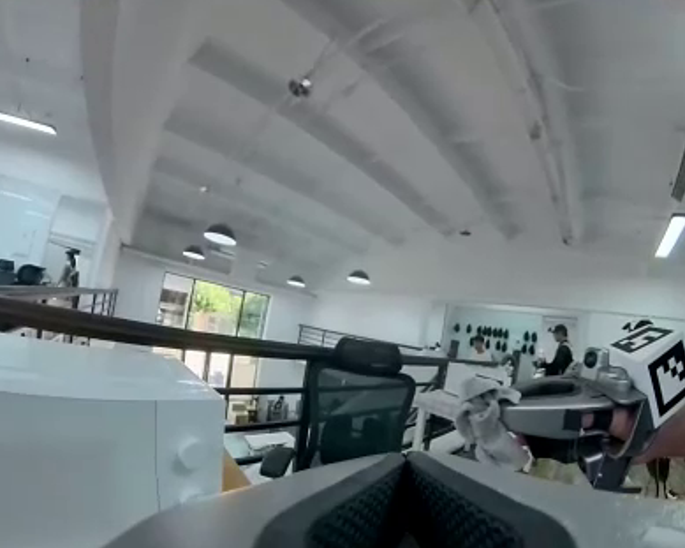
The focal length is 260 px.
the surface at (622, 360) distance from lens: 0.14 meters.
the surface at (518, 286) depth estimate: 4.57 meters.
measured depth of the surface at (231, 217): 6.11 meters.
the surface at (453, 219) depth from viewpoint: 5.26 meters.
